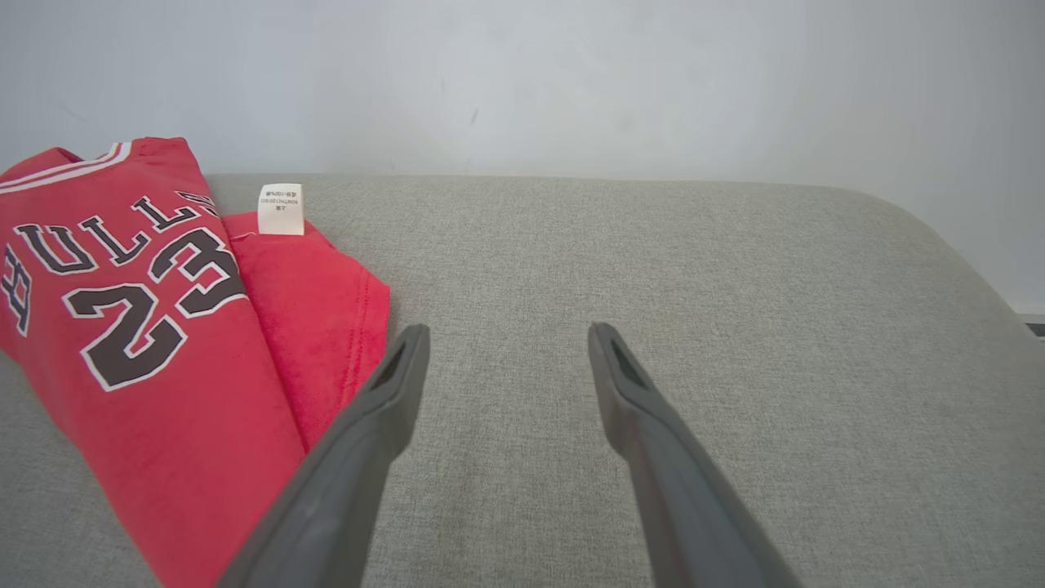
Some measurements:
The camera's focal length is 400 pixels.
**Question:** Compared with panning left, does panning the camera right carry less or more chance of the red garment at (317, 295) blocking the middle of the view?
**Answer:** less

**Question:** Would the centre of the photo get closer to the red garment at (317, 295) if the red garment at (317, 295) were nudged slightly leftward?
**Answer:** no

